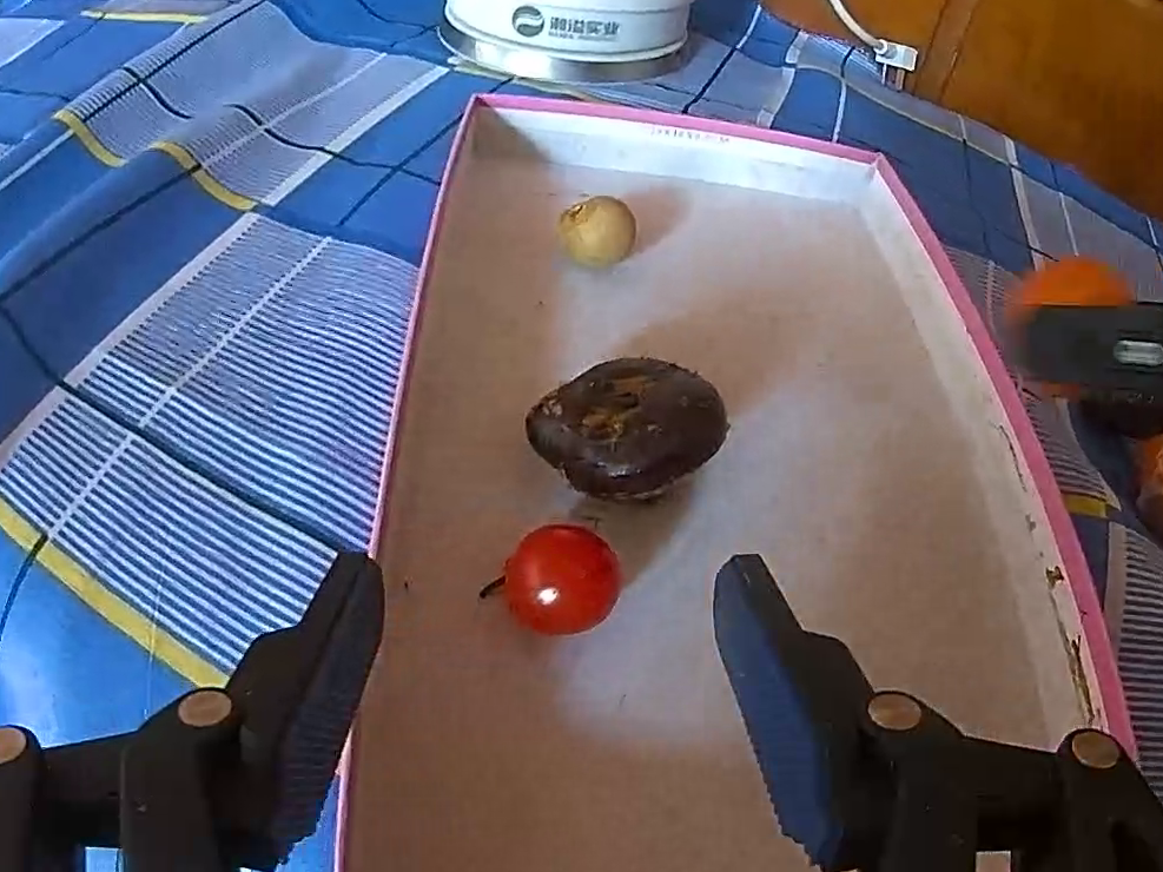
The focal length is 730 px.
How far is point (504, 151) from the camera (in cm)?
29.8
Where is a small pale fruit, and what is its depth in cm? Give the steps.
Location: (596, 230)
Edges: (557, 232), (636, 232)
Size in the image = 636 − 557 = 79 px
Real size ≈ 2.7 cm
Distance = focal length × real size ÷ size in the image = 730 × 2.7 ÷ 79 = 24.9 cm
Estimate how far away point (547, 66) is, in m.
0.371
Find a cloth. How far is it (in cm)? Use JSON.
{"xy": [81, 263], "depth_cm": 22.0}
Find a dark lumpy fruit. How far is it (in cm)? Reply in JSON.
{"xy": [626, 428], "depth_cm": 17.3}
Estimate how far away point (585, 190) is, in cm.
29.2
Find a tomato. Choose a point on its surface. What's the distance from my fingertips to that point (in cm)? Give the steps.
Where the fingertips would meet: at (544, 565), depth ≈ 13.1 cm
Tomato: at (561, 577), depth ≈ 15.4 cm
Forward = object depth − fingertip depth = 15.4 − 13.1 = 2.3 cm
Right of the fingertips ≈ 0.4 cm
Down from the fingertips ≈ 0.9 cm
Distance = √(forward² + right² + down²) = √(2.3² + 0.4² + 0.9²) = 2.5 cm
